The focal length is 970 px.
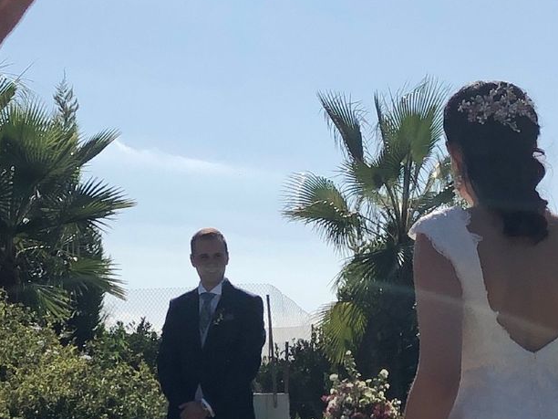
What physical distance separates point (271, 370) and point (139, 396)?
22.5ft

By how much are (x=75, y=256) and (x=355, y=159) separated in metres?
3.69

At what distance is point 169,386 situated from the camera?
5.15m

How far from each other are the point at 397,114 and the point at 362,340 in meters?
2.83

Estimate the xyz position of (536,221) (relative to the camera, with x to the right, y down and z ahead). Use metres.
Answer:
(0.53, 0.02, 2.00)

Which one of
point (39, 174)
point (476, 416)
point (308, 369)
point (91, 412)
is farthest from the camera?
point (308, 369)

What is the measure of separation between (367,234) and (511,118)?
10.2 m

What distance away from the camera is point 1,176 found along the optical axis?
10.9 metres

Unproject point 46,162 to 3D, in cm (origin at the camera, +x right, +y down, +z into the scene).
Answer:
(-263, -53, 1094)

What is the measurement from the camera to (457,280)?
192 centimetres

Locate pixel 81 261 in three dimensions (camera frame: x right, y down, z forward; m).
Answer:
(-2.43, 0.64, 11.93)

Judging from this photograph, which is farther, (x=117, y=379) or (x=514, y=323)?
(x=117, y=379)

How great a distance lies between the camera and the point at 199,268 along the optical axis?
5.18 meters

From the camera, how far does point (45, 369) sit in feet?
24.9

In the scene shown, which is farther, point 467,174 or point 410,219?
point 410,219

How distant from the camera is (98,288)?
12098 millimetres

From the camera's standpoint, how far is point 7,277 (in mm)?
11033

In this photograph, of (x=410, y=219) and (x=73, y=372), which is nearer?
(x=73, y=372)

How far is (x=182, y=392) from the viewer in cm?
511

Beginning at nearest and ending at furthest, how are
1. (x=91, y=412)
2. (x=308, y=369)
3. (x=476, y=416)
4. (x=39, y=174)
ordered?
(x=476, y=416) → (x=91, y=412) → (x=39, y=174) → (x=308, y=369)

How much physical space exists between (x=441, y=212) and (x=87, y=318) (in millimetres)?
14043

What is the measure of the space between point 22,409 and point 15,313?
8.03 feet

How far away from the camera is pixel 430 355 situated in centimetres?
187
